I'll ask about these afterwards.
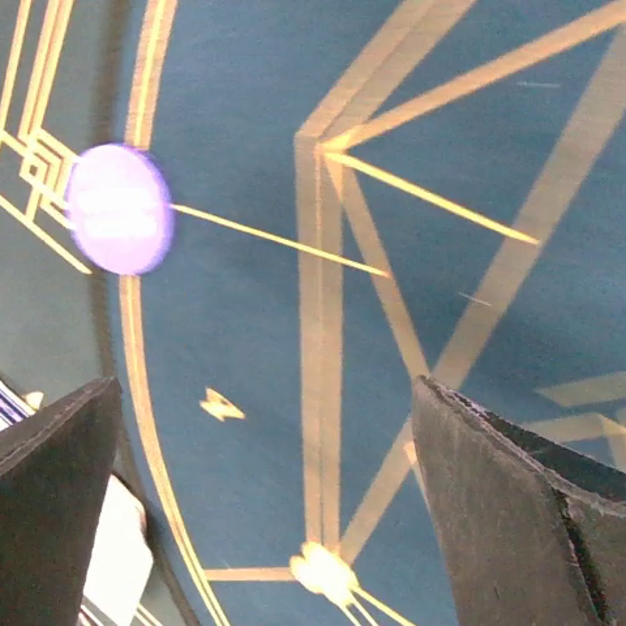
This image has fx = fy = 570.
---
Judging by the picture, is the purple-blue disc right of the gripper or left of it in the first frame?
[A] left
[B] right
A
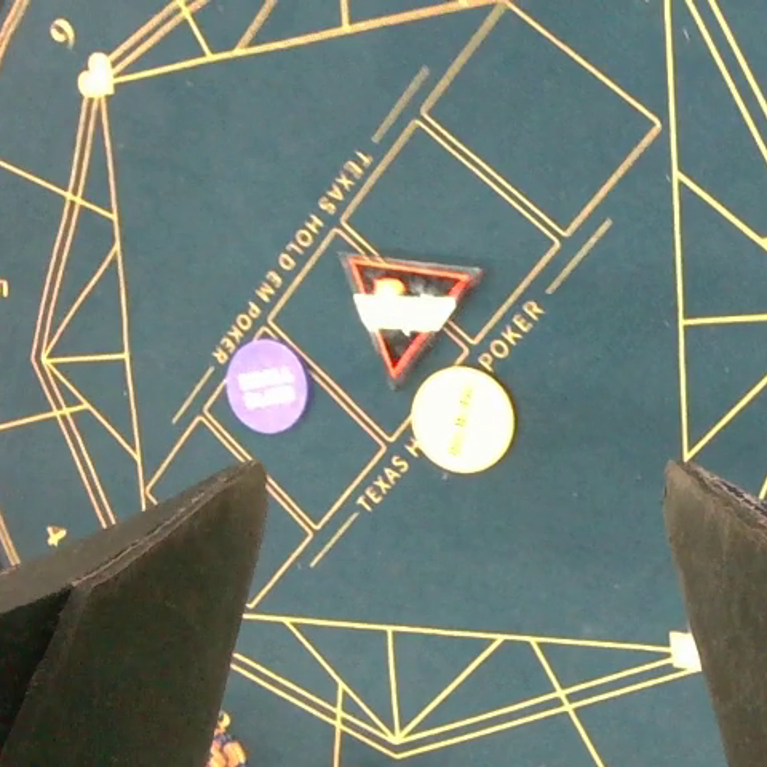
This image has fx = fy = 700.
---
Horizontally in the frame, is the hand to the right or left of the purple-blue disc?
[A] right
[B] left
A
